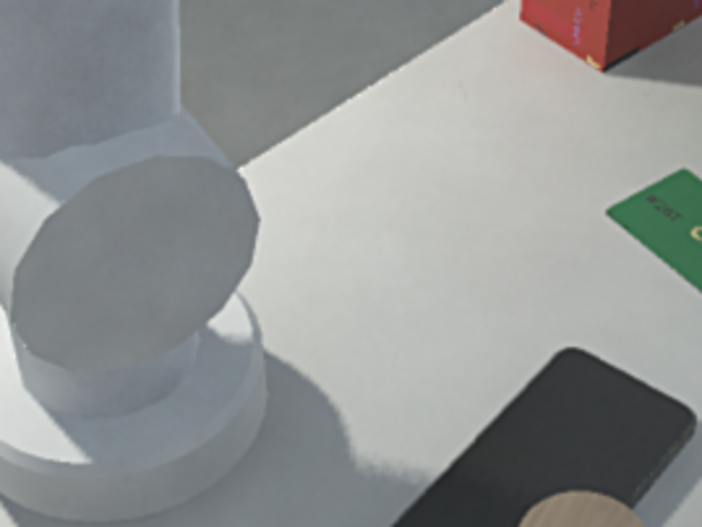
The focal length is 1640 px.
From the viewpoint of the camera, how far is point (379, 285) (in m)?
0.74

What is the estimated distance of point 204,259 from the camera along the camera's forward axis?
1.935 feet

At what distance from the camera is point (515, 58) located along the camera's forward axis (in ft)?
2.82

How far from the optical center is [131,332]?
0.59m

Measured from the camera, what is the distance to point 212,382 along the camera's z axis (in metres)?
0.66

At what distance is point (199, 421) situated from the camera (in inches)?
25.24

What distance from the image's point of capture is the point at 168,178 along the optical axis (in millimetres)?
556

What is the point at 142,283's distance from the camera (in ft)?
1.90
